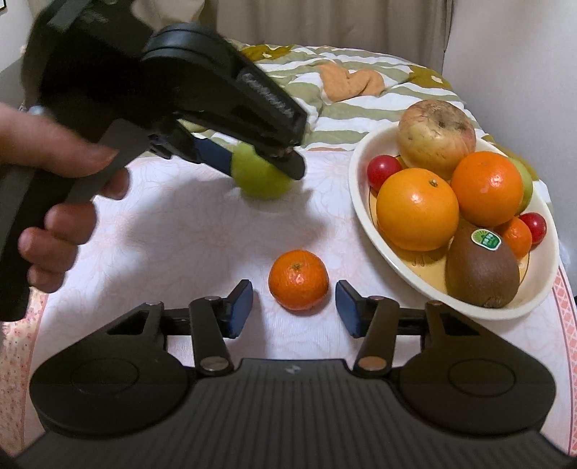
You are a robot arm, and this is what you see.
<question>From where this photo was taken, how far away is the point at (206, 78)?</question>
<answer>3.4in.</answer>
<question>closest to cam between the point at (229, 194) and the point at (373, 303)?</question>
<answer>The point at (373, 303).</answer>
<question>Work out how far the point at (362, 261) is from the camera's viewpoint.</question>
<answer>7.2in.</answer>
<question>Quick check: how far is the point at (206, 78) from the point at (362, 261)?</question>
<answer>5.8in.</answer>
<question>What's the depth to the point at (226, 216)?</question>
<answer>8.2in.</answer>
